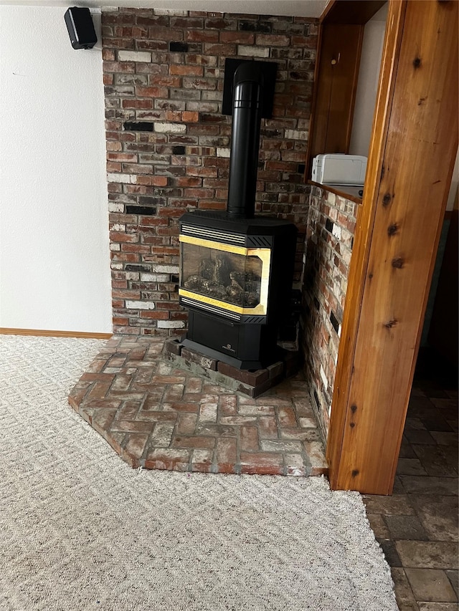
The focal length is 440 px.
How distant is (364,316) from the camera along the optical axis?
5.36 ft

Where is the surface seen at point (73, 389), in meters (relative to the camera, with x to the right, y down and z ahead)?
(-0.86, 0.46, 2.43)

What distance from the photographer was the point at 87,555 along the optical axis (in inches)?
58.6

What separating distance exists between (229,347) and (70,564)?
134 cm

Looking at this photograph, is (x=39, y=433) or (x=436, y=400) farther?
(x=436, y=400)

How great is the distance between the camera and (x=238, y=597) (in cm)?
137

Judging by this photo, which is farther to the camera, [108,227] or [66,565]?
[108,227]

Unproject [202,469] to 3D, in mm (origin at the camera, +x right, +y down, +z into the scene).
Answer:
(-116, 708, 1905)

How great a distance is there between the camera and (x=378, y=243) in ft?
5.12

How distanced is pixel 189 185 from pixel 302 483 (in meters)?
1.92

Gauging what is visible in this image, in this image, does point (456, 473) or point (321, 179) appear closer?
point (456, 473)

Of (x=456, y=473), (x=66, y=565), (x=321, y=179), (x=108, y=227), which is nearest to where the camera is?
(x=66, y=565)

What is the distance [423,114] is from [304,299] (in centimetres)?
158

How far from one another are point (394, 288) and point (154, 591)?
1.28 m

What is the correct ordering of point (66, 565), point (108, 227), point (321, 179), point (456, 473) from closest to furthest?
point (66, 565)
point (456, 473)
point (321, 179)
point (108, 227)

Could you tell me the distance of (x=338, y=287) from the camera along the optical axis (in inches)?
79.7

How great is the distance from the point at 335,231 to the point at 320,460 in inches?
42.5

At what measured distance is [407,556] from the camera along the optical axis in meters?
1.55

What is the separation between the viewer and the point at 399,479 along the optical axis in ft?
6.36

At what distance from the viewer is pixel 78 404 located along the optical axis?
2.29m

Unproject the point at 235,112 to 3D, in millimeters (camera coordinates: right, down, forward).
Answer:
(32, -1027, 2344)

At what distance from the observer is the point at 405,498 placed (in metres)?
1.83

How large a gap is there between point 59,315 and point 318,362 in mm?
1890
